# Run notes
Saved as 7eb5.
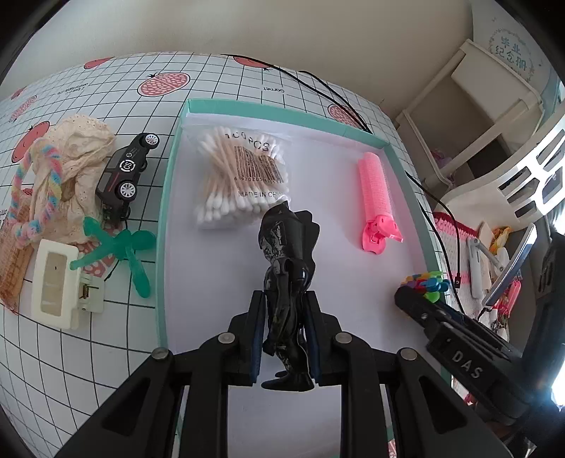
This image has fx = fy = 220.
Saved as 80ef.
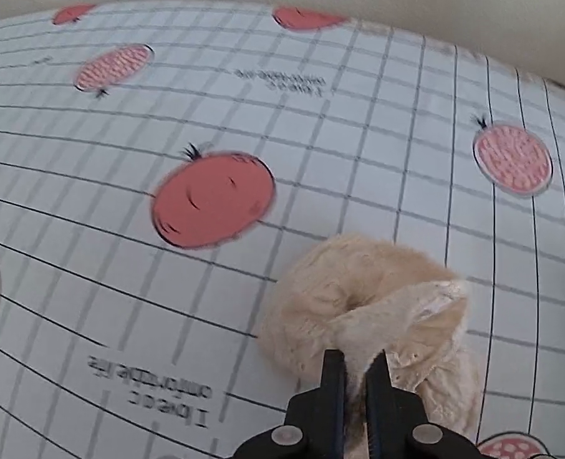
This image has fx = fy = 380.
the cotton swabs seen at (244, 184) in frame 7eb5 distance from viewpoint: 125 mm
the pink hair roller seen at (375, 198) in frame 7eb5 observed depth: 180 mm
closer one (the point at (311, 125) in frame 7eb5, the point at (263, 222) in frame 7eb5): the point at (263, 222) in frame 7eb5
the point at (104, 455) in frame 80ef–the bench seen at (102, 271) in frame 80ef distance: 94 mm
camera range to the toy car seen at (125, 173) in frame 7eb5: 102 mm
